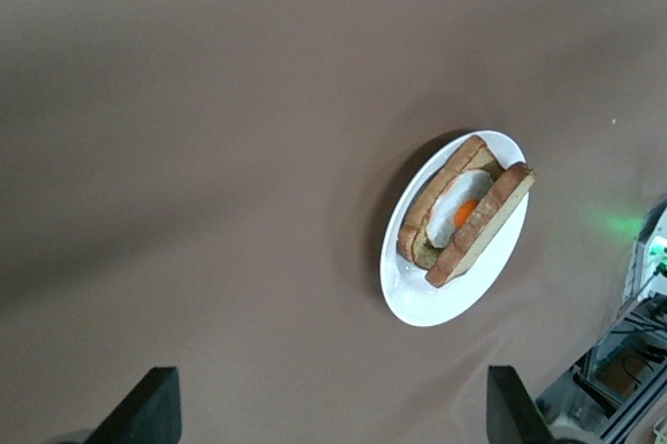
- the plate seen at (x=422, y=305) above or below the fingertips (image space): above
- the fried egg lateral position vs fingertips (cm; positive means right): +9.4
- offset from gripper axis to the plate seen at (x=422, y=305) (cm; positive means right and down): (+6.9, +11.1)
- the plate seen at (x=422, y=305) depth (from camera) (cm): 57.2
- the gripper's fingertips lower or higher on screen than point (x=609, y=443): higher
